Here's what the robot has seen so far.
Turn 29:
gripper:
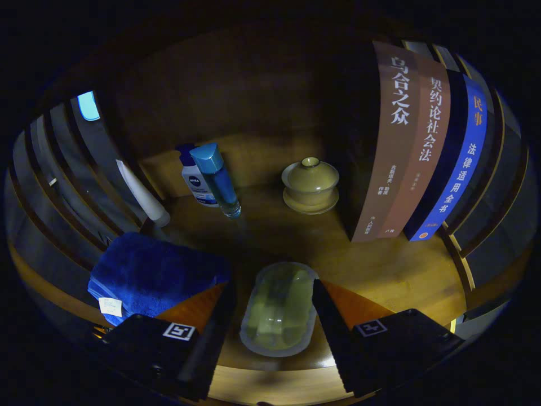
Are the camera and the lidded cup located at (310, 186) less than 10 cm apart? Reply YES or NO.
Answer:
NO
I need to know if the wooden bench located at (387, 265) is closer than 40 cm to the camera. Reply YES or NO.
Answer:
YES
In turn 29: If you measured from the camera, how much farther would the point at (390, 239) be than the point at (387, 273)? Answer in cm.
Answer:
3.6
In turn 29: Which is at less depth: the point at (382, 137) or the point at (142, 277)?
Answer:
point at (382, 137)
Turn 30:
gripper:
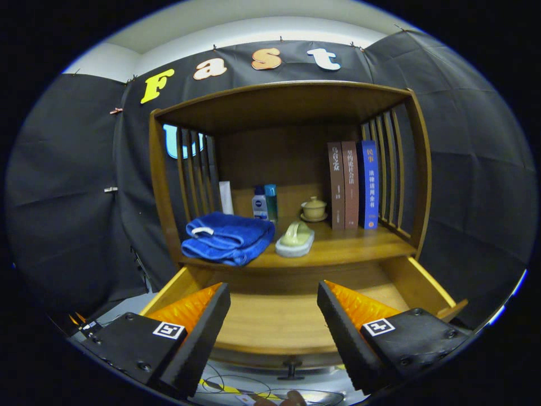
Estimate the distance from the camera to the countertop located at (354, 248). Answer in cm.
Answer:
35.1
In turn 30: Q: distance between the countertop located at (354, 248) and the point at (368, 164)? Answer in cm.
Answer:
24.9
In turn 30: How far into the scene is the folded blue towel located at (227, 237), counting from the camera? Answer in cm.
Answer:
38.0
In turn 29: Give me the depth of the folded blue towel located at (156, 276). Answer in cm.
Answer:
16.1
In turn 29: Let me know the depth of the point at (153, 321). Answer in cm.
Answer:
6.0
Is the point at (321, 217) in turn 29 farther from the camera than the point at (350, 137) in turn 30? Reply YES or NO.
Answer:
NO
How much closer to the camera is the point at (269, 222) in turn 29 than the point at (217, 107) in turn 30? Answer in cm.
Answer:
6.3
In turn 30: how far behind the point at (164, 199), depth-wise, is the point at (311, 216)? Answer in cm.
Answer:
21.5
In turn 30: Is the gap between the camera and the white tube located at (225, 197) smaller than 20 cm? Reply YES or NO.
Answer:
NO
